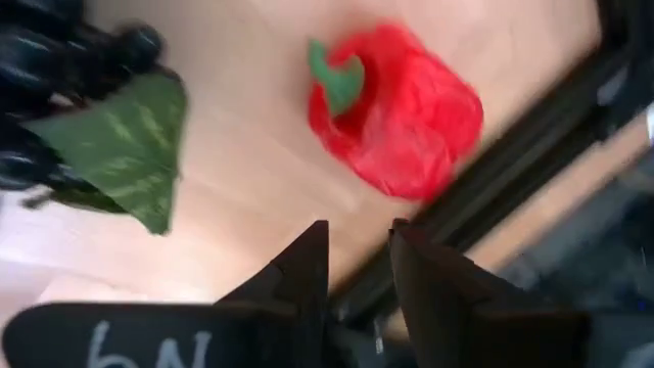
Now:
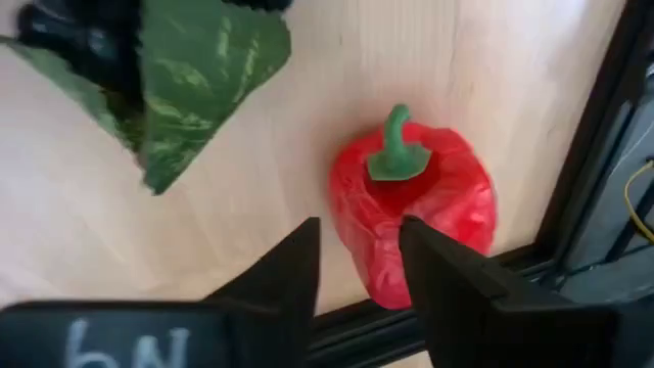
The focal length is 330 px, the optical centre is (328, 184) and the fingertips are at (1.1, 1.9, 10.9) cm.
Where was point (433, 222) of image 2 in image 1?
[386, 130]
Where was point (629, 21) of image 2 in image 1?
out of view
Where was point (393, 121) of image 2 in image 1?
[316, 62]
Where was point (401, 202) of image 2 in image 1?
[358, 123]
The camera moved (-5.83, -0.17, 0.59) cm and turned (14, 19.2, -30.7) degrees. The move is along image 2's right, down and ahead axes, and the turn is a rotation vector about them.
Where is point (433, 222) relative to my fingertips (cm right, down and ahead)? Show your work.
Match in image 1: (386, 130)
Lens distortion: small
Corrected for the turn = (386, 130) rotated by (-14, -19.2, 30.7) degrees = (277, 216)
Shift in x = 277 - 433 = -156 px
Pixels from centre = 277 - 328 = -51 px
Depth = (focal length · move right - pixels from centre · move ahead) / shift = (330 · (-5.83) - (-51) · 0.59) / (-156) = (-1923.9 - (-30.09)) / (-156) = -1893.81 / (-156) = 12.1 cm
Right of the camera = (x - centre x) · depth / focal length = (433 - 328) · 12.1 / 330 = 3.9 cm
Down from the camera = (y - centre y) · depth / focal length = (222 - 184) · 12.1 / 330 = 1.4 cm
Offset = (right, down, depth) - fingertips = (3.9, 1.4, 12.1) - (1.1, 1.9, 10.9) = (2.8, -0.5, 1.2) cm
Between the fingers? maybe
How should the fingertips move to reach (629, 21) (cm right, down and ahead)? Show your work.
Match in image 1: out of view, so can't triangulate
Depth by eye ≈ 16.7 cm
Right of the camera ≈ 15.4 cm
Down from the camera ≈ -8.3 cm
Offset = (right, down, depth) - fingertips = (15.4, -8.3, 16.7) - (1.1, 1.9, 10.9) = (14.3, -10.2, 5.8) cm
Between the fingers? no
